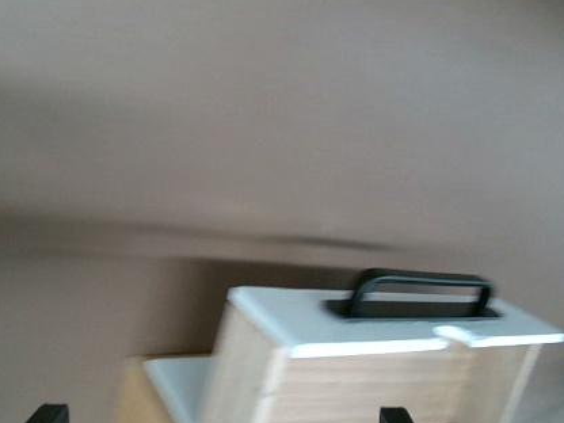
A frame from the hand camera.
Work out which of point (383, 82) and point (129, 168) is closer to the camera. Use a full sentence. Measured from the camera, the closer of point (383, 82) and point (129, 168) is point (129, 168).
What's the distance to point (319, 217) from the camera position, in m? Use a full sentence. From where the picture was taken, point (319, 217) is about 0.453 metres away.
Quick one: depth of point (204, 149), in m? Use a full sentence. The depth of point (204, 149) is 0.369 metres.
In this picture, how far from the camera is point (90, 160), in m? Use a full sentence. Measured from the camera, point (90, 160) is 0.326 metres away.
